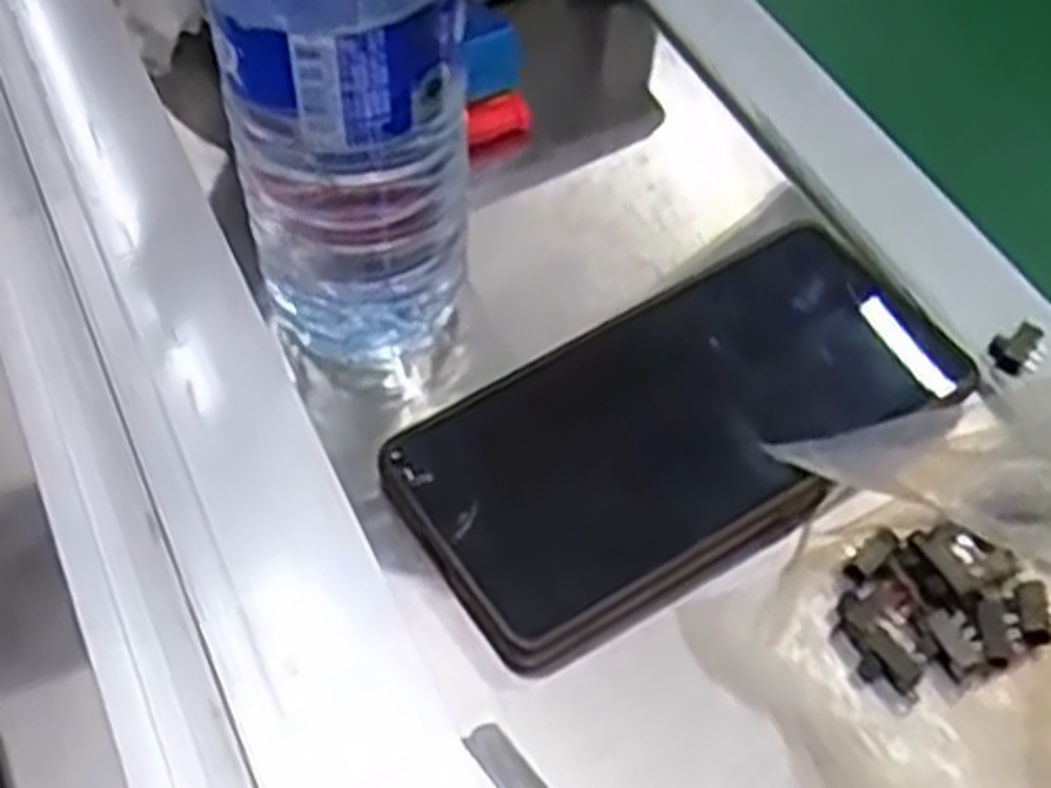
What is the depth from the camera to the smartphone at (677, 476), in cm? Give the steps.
Opposite edges: (440, 574), (906, 303)
Real size parallel to the image plane ≈ 15.7 cm
Size in pixels = √((906 - 440)² + (574 - 303)²) = 539 px
Focal length ≈ 1270 px
Distance = focal length · real size / size in pixels = 1270 · 15.7 / 539 = 37.0 cm
